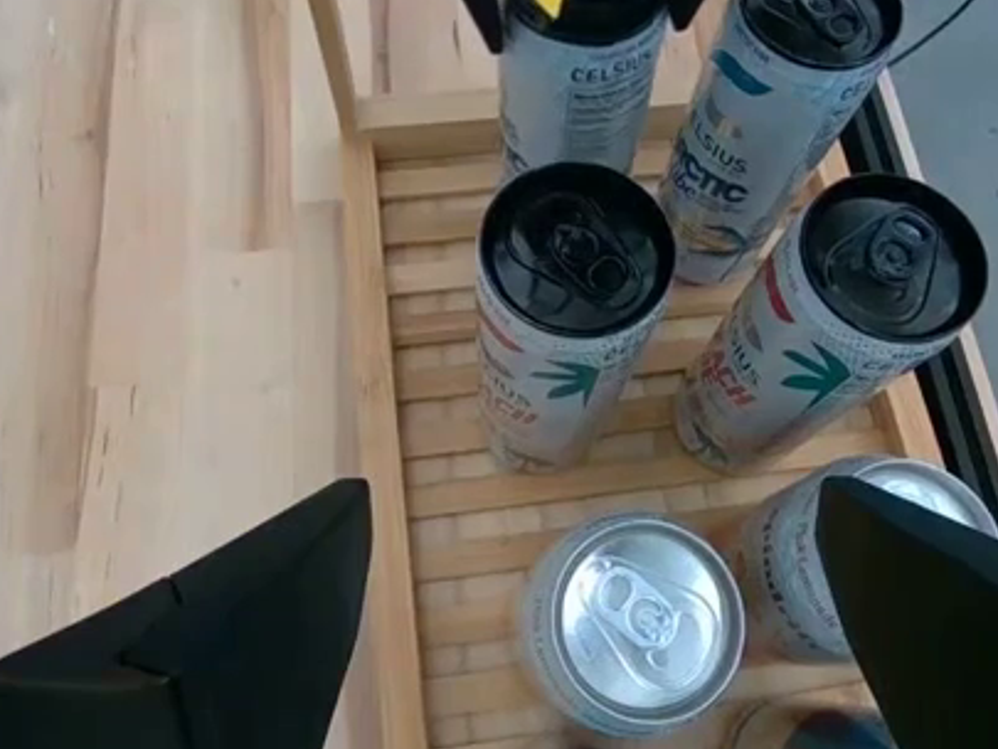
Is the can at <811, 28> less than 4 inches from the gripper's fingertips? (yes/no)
no
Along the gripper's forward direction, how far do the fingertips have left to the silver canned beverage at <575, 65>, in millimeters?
172 millimeters
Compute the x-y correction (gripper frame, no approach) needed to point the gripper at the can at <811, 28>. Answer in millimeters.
right: 82 millimeters, up: 69 millimeters
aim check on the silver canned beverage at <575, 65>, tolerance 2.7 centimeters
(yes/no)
no
